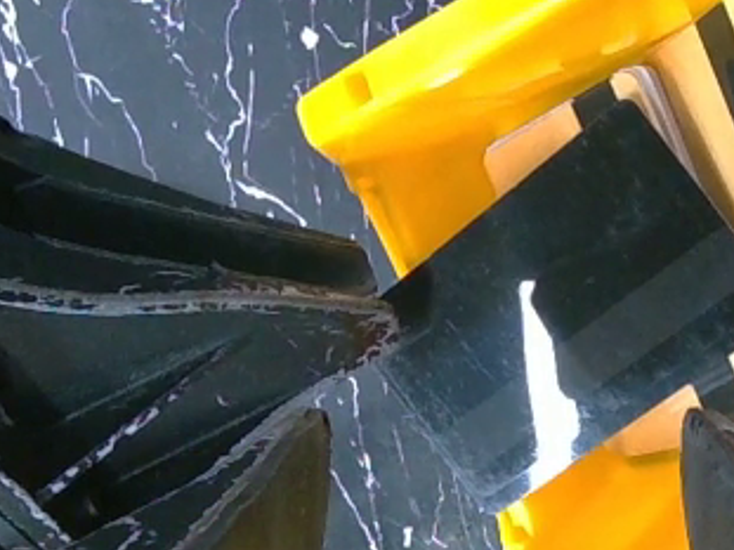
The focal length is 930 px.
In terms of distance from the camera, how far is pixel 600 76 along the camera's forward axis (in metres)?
0.20

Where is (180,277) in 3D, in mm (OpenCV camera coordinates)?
(-34, 1, 181)

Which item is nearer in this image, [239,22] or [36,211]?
[36,211]

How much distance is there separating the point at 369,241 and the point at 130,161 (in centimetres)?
11.7

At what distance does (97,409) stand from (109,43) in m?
0.20

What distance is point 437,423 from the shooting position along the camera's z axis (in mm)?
222

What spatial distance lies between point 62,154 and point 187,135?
13.9cm

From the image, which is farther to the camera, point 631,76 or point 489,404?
point 489,404

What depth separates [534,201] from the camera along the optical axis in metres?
0.21

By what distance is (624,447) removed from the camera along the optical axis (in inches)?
8.96

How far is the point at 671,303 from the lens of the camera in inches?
7.70

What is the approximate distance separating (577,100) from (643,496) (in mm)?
93

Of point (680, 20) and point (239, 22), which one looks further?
point (239, 22)

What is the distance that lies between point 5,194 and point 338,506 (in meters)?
0.19

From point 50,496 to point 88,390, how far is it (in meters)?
0.02

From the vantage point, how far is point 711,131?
184 millimetres

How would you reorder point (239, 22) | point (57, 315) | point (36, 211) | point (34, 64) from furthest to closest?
point (34, 64)
point (239, 22)
point (36, 211)
point (57, 315)

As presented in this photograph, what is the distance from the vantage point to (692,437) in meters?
0.13

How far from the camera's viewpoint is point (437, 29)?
0.514 ft

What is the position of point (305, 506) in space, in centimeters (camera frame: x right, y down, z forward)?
(-0.8, 3.3, 13.2)

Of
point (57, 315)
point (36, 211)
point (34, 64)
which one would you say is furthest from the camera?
point (34, 64)

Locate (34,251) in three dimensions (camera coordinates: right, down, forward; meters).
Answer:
(-0.055, -0.004, 0.165)

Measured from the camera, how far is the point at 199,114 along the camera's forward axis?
1.077 ft
